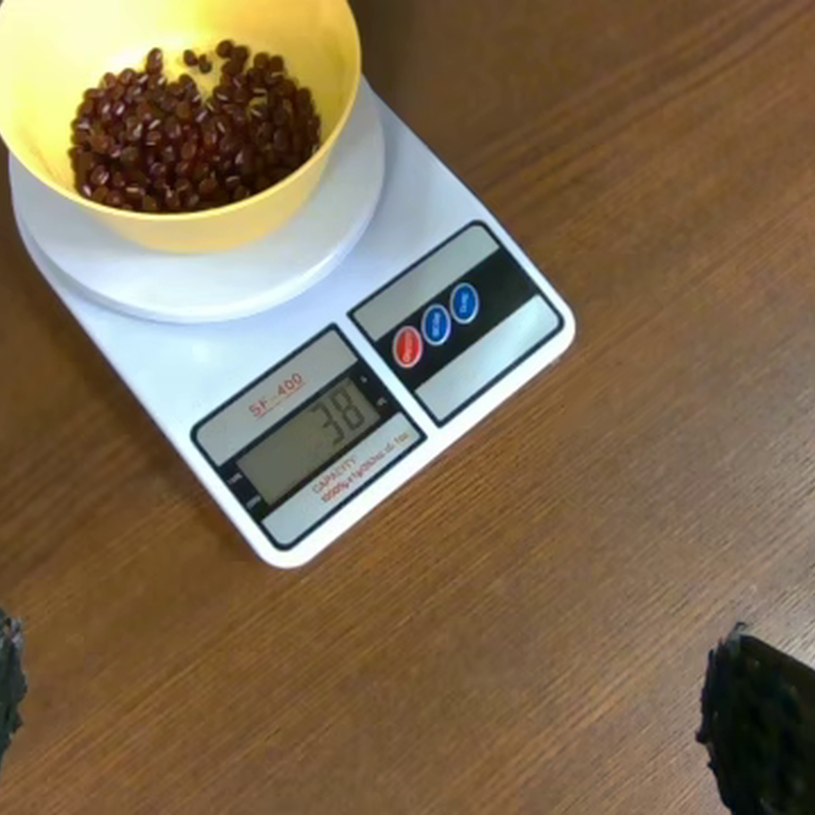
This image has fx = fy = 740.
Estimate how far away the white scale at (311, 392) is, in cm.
29.3
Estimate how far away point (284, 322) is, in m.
0.276
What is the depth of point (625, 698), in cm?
26.6
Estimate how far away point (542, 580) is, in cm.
27.6
